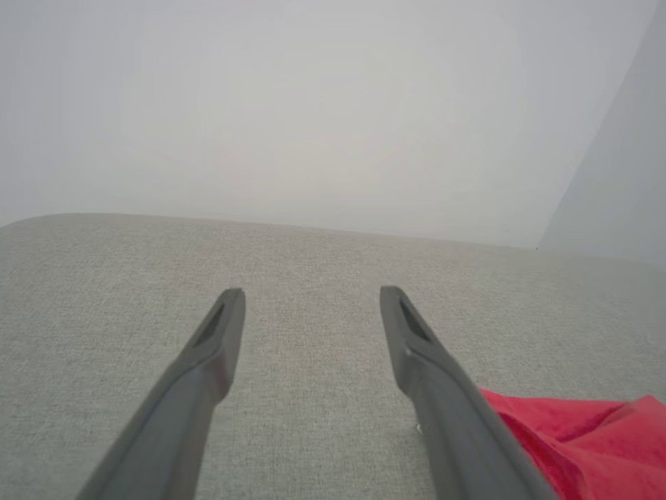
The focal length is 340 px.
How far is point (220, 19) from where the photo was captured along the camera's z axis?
0.47m

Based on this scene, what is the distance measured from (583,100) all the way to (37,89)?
3.107ft

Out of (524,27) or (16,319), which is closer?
(16,319)

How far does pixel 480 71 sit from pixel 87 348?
0.67 meters

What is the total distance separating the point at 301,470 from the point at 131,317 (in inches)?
7.07

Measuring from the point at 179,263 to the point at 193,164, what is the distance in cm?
31.6

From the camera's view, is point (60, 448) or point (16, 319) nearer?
point (60, 448)

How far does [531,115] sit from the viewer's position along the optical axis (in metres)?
0.63

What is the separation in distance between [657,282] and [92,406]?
599mm

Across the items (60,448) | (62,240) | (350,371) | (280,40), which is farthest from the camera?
(280,40)

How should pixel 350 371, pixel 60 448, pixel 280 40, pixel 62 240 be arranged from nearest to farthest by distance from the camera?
1. pixel 60 448
2. pixel 350 371
3. pixel 62 240
4. pixel 280 40

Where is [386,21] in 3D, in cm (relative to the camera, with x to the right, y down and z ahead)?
(8.3, -35.2, 50.8)

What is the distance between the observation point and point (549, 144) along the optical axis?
668 millimetres

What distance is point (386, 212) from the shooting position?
0.70 meters

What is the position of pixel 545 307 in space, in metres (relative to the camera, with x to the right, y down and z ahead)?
(0.210, 0.057, 0.342)

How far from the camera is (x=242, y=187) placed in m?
0.63

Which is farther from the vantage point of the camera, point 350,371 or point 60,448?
point 350,371

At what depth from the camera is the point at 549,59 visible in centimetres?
57.7

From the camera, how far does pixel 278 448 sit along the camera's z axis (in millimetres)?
200

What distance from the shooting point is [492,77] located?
582 mm

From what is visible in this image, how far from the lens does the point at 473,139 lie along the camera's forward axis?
0.64m

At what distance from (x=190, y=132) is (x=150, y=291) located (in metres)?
0.36

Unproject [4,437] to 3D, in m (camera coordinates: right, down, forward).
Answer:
(-0.189, 0.109, 0.179)
